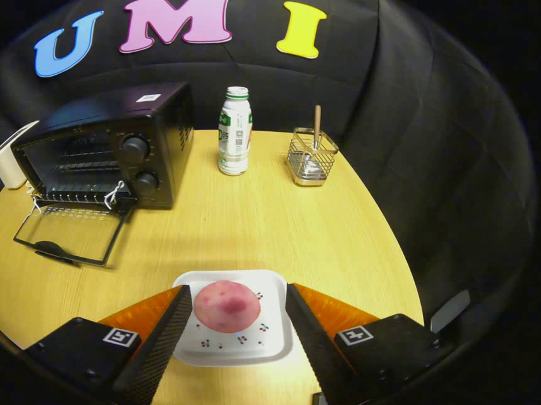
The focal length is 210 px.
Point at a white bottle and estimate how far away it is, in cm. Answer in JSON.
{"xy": [234, 132], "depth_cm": 35.8}
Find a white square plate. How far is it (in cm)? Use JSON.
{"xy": [267, 341], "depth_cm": 20.2}
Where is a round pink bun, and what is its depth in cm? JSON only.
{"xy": [227, 306], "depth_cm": 23.5}
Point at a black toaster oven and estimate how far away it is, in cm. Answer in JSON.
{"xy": [111, 149], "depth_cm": 24.0}
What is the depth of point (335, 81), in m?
0.60
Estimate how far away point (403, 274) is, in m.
0.27
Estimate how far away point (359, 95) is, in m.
0.65
